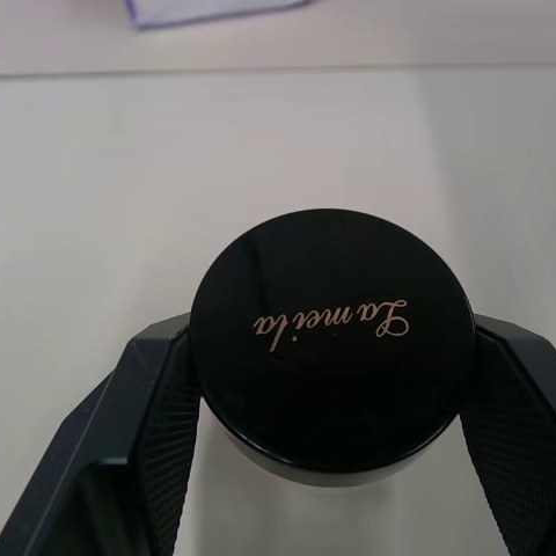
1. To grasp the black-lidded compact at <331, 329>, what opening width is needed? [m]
I'd say 0.048 m.
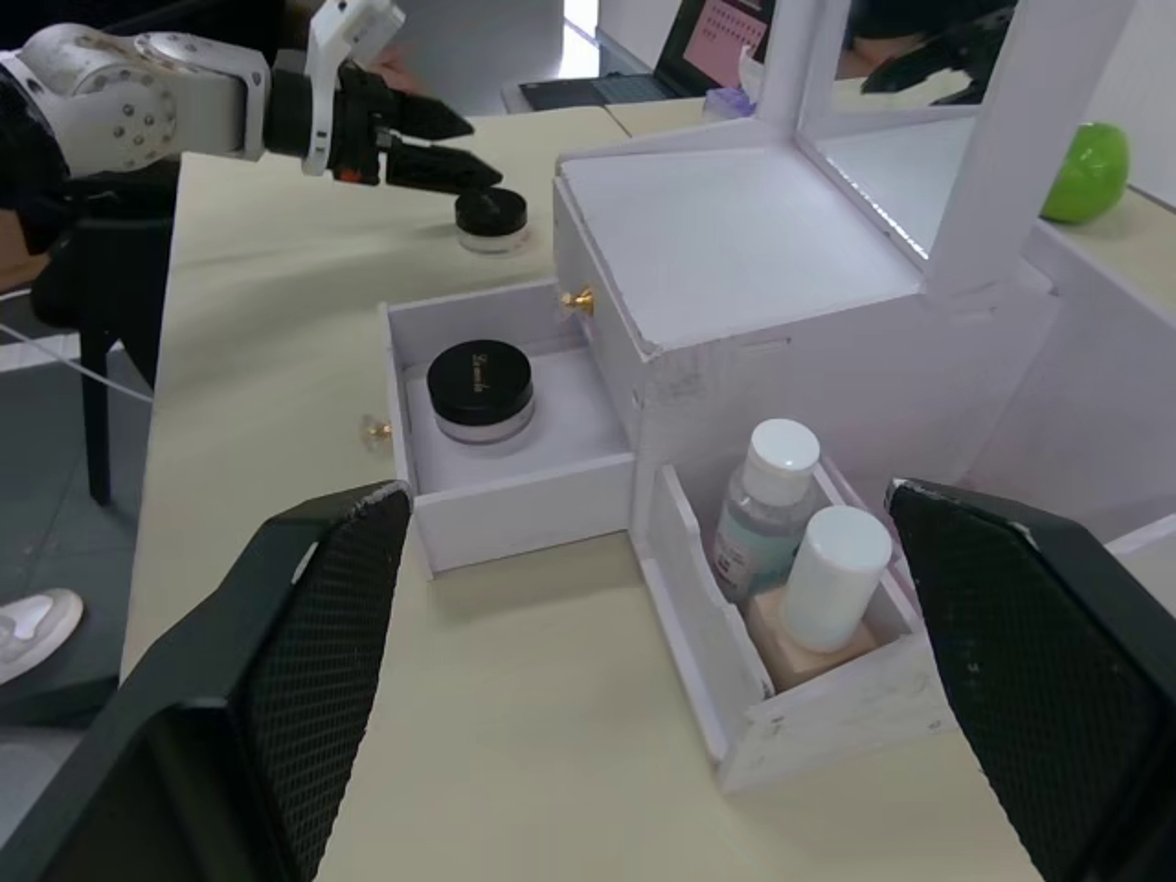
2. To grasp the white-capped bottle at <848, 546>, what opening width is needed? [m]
I'd say 0.022 m.
